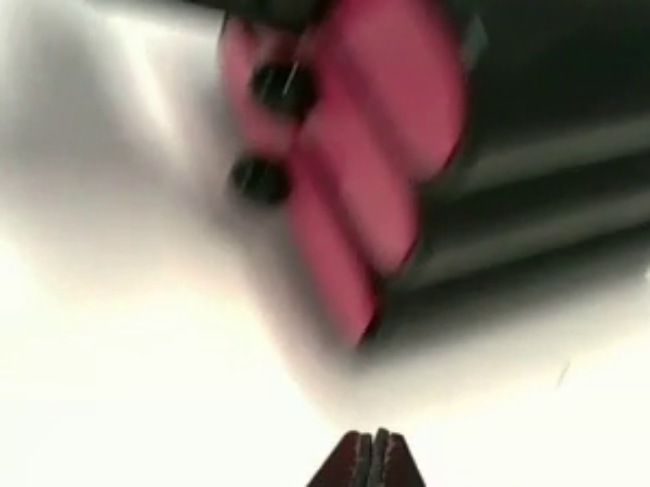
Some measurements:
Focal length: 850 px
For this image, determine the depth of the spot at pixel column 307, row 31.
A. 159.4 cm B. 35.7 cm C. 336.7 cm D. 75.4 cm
B

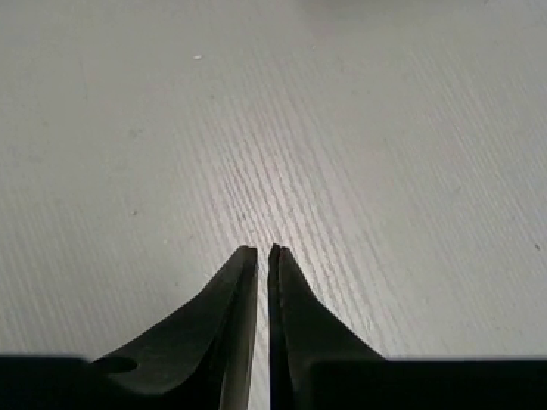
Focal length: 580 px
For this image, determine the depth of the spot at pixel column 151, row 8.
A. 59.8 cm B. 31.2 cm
B

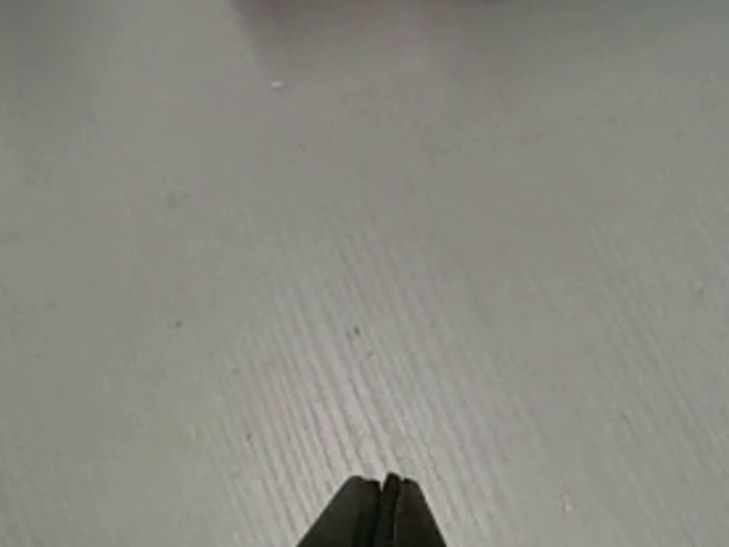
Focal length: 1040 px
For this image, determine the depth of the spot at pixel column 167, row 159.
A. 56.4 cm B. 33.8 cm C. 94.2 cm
B

